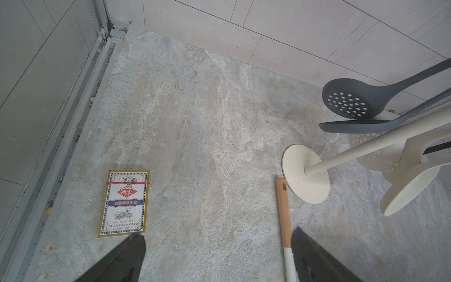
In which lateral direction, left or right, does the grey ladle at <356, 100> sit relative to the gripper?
right

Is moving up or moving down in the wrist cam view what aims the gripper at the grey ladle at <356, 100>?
up

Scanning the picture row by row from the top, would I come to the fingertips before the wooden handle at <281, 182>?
no

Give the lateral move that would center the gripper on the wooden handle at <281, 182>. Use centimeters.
13.0 cm right

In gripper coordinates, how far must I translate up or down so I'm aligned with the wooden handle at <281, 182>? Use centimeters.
12.3 cm down

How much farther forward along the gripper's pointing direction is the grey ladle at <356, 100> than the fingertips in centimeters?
~21.8 cm

